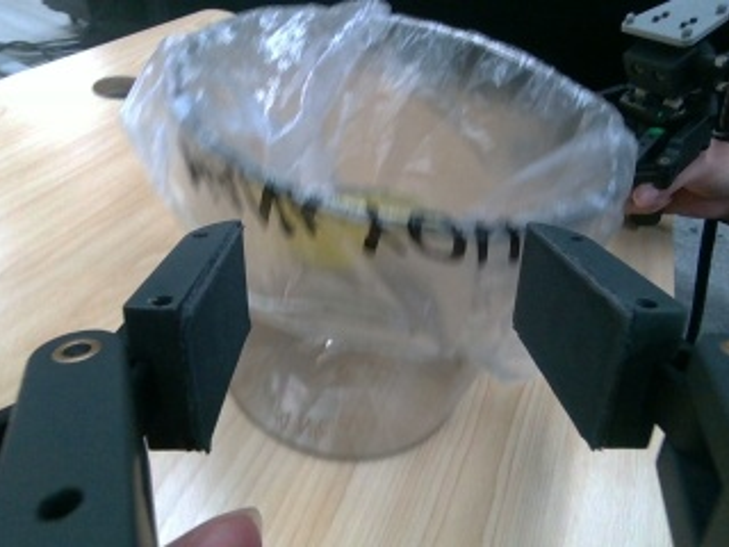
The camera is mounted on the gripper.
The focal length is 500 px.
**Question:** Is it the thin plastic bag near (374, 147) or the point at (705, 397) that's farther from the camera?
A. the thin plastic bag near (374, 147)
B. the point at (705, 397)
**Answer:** A

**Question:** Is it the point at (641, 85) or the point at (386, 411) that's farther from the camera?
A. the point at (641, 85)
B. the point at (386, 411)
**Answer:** A

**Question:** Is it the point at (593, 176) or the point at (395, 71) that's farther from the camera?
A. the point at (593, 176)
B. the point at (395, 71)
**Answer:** B

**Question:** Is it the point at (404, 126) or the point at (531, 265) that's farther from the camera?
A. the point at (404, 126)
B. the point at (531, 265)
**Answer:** A

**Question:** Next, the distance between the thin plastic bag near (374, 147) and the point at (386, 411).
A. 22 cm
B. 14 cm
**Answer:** B

